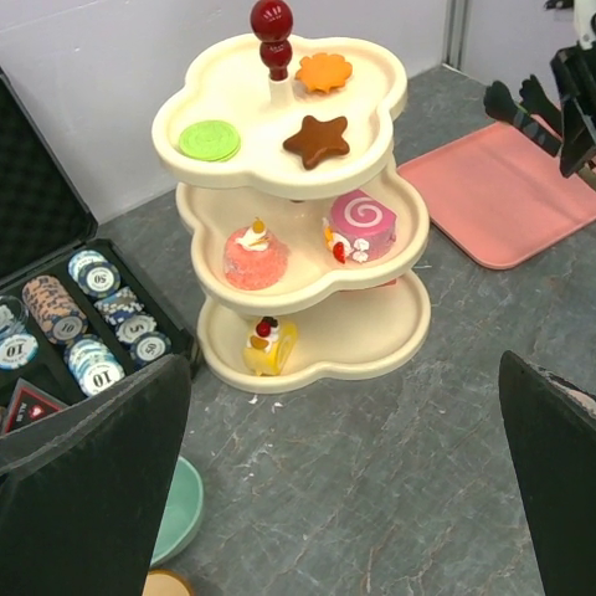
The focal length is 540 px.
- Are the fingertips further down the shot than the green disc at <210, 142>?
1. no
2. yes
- 2
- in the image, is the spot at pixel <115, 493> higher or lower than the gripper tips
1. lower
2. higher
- 1
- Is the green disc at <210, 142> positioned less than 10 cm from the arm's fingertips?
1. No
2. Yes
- 1
